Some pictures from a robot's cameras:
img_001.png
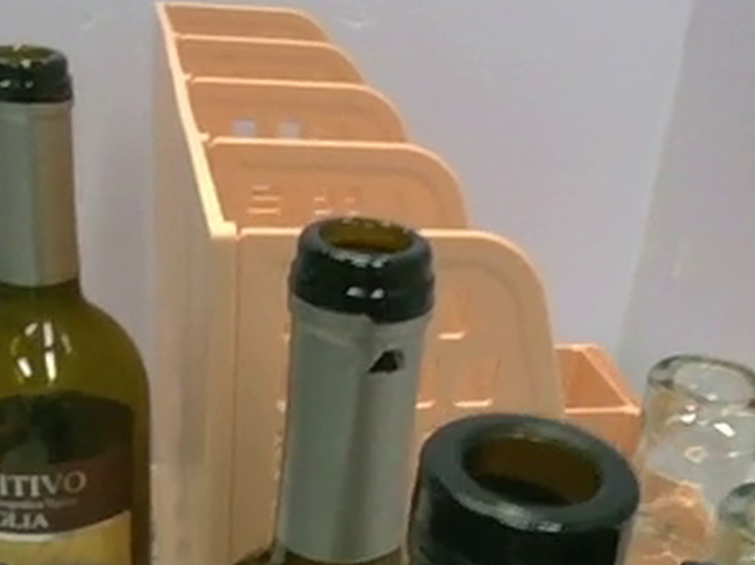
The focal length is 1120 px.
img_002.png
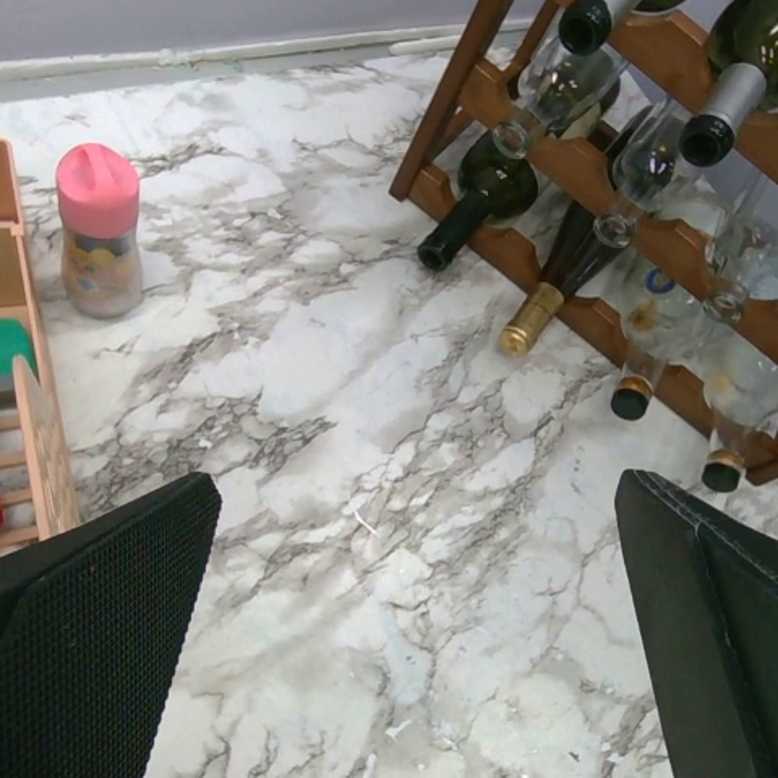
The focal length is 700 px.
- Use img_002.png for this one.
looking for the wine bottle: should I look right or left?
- right
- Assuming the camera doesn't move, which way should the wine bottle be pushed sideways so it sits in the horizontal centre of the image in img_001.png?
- right
